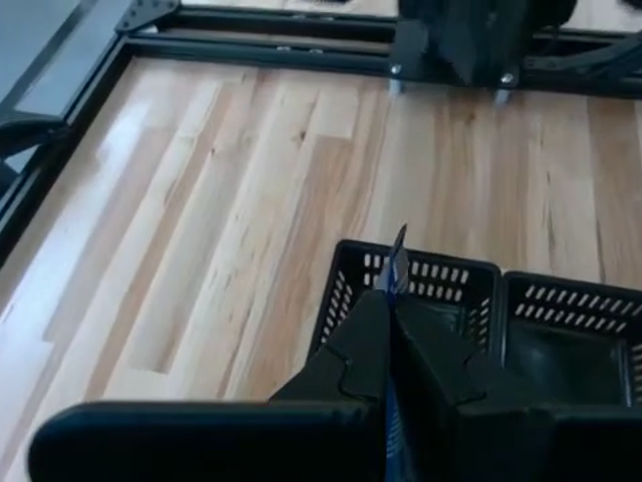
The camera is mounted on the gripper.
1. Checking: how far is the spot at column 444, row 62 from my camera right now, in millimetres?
414 mm
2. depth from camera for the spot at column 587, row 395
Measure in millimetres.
282 mm
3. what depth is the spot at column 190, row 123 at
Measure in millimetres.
447 mm
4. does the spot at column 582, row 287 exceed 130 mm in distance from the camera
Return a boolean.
true
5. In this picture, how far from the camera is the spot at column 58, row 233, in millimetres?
400 mm
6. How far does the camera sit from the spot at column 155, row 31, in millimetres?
500 mm
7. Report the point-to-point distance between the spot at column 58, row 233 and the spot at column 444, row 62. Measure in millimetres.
393 mm
